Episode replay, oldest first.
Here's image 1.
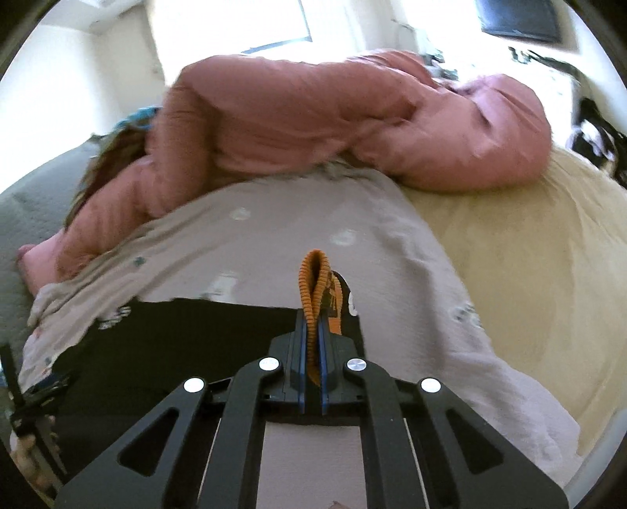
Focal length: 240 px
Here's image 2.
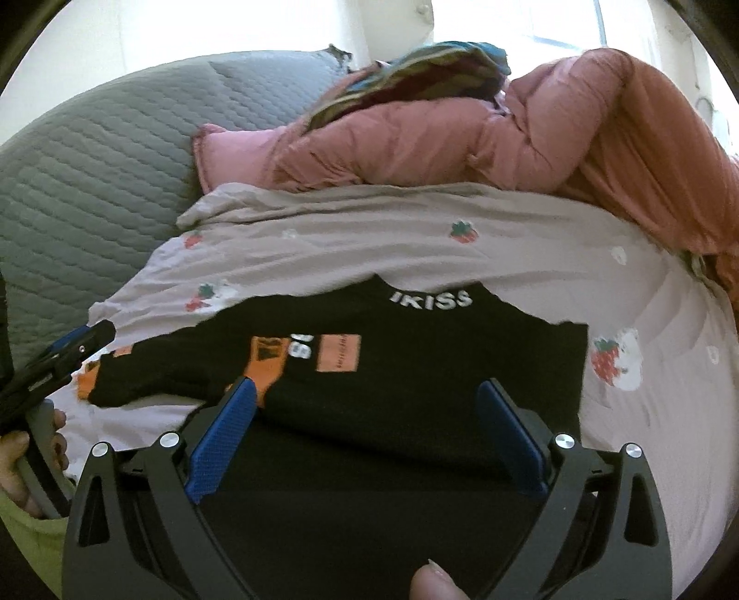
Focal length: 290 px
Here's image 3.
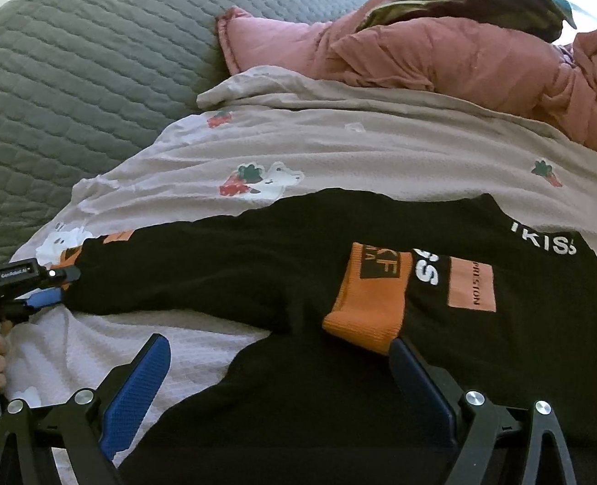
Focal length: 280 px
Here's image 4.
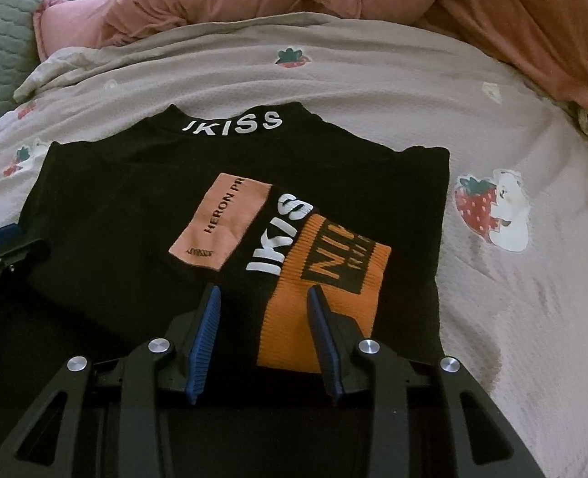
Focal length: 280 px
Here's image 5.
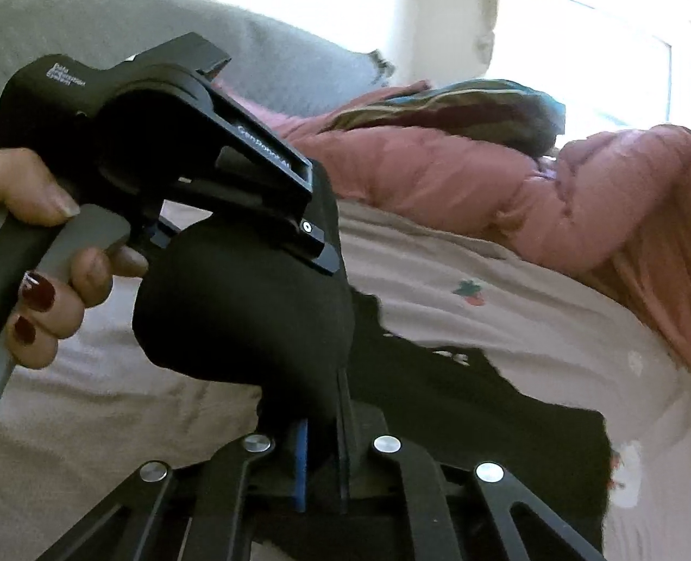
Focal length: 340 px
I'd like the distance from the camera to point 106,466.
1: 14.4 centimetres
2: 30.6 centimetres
1
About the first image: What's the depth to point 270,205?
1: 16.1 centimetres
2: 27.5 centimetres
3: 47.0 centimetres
3
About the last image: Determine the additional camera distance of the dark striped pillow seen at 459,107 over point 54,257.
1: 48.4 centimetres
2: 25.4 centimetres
1
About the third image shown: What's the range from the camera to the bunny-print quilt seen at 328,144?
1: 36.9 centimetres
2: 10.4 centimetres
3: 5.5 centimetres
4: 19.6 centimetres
1
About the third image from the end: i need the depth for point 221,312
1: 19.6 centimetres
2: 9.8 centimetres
1
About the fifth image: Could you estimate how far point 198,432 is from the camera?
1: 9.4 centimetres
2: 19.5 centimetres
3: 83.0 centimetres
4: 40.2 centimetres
2
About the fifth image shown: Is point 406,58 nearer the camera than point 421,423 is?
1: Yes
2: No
2
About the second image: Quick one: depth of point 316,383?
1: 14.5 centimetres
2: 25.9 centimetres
2
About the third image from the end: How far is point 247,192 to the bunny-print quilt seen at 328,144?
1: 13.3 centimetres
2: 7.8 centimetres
1
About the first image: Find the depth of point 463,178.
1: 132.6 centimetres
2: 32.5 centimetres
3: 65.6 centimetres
2
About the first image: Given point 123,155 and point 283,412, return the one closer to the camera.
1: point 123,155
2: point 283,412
2
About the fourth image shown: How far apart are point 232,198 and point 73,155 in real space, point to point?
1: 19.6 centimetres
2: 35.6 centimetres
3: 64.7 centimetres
1
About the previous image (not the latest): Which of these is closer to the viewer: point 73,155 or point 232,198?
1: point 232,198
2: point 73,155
1
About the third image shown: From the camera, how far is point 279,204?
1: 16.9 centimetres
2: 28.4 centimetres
2
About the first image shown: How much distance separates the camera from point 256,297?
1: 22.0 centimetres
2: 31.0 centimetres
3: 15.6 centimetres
2
